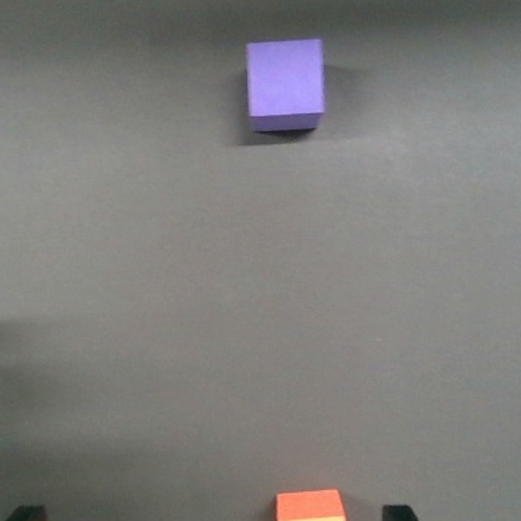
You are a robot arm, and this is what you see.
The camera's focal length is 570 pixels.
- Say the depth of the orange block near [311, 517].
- Looking through the camera, the orange block near [311, 517] is about 52.3 cm away.
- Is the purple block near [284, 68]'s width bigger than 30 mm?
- yes
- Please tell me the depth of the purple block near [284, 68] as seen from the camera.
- The purple block near [284, 68] appears at a camera distance of 47.3 cm.
